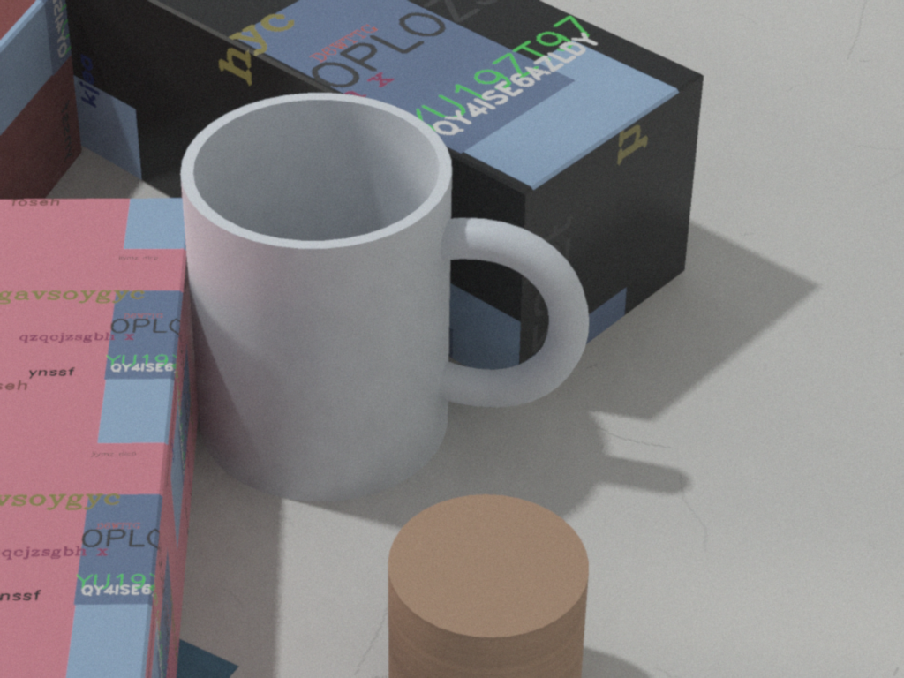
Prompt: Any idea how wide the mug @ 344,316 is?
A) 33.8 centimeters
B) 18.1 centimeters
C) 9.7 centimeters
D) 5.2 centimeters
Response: C)

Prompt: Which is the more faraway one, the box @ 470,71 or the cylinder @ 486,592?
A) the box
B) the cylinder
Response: A)

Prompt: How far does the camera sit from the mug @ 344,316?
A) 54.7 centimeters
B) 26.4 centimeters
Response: A)

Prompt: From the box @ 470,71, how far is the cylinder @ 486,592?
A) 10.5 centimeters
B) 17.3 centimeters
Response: B)

